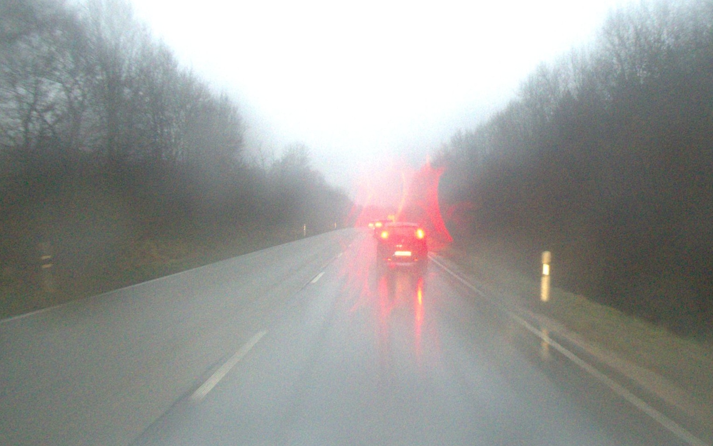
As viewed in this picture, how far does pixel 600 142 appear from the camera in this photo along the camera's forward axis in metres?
28.5

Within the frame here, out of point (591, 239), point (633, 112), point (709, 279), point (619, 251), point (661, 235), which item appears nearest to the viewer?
point (709, 279)

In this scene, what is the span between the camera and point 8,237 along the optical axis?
2061cm

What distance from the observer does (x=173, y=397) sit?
660cm

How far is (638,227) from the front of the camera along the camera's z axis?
65.3 feet

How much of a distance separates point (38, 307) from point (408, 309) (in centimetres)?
1284

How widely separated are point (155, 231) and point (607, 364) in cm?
2792

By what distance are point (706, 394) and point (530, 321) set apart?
478 cm

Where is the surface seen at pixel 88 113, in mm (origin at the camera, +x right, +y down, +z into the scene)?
(-10745, -4217, 30810)

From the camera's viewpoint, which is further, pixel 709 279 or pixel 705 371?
pixel 709 279

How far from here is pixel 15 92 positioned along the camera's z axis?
30.3 meters

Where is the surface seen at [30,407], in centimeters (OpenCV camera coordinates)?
(-268, 145, 635)

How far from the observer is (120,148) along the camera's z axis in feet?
99.1

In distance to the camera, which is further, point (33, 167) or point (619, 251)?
point (33, 167)

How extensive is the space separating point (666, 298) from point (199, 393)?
15798mm

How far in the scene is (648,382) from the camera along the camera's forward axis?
742 cm

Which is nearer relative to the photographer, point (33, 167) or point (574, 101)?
point (33, 167)

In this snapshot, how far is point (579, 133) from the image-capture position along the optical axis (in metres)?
30.5

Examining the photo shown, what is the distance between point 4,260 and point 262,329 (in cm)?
1150

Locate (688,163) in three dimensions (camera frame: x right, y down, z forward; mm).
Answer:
(8778, -1489, 19478)

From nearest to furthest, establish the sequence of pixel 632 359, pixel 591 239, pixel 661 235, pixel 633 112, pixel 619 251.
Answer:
pixel 632 359 → pixel 661 235 → pixel 619 251 → pixel 633 112 → pixel 591 239

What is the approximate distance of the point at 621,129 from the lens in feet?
75.3

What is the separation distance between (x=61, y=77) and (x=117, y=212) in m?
7.82
